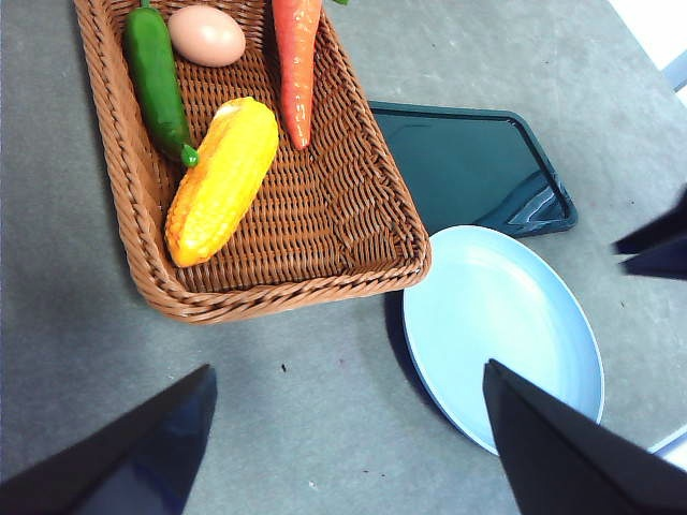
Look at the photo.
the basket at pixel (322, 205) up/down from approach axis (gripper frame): 2.7 cm down.
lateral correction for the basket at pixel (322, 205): 2.4 cm left.
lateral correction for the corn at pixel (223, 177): 8.0 cm left.
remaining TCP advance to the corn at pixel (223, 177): 19.6 cm.
